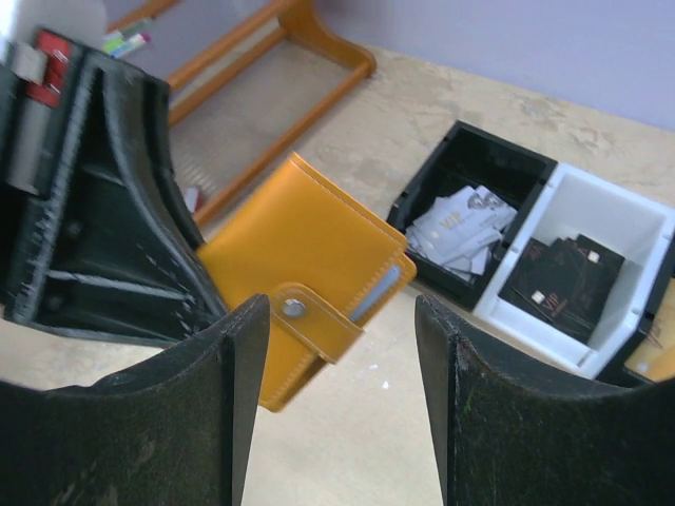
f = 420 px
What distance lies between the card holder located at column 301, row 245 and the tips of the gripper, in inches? 1.4
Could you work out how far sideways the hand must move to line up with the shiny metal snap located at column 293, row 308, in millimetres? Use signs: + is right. -20
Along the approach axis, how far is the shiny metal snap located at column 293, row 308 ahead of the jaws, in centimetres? 1.3
